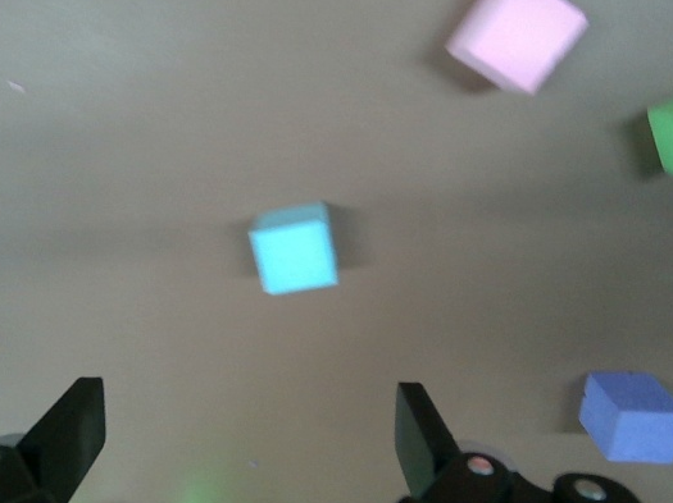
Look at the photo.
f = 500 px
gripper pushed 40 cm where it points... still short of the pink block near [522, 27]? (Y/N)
N
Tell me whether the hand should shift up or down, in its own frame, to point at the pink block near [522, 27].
up
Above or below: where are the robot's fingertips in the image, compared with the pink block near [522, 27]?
below
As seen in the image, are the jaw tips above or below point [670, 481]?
above
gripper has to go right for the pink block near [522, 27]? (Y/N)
Y
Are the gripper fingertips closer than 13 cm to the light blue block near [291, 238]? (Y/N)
N
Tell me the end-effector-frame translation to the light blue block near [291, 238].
1.8 cm right, 2.3 cm up, 26.0 cm forward
